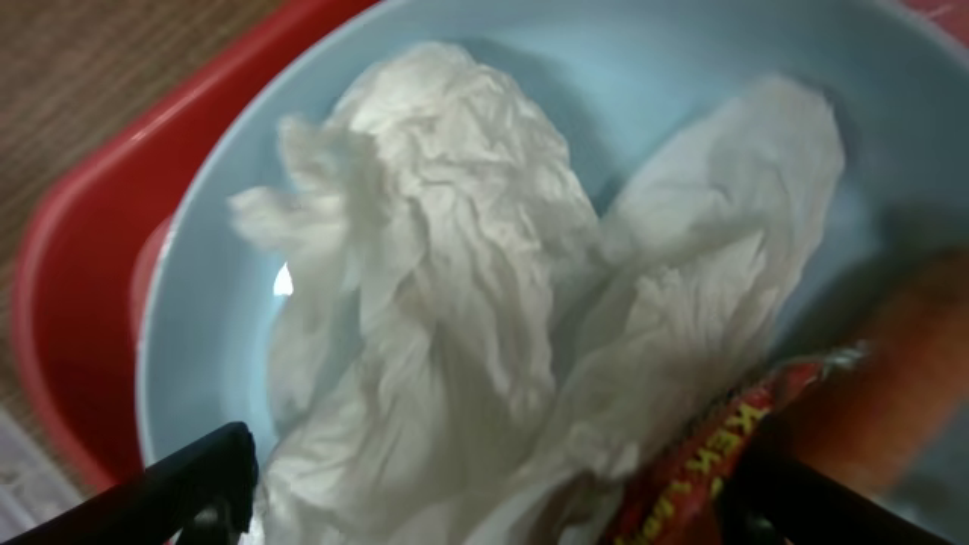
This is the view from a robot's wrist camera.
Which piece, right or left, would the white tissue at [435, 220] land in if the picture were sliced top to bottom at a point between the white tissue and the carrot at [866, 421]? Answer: Left
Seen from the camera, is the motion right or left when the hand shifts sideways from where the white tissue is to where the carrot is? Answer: Right
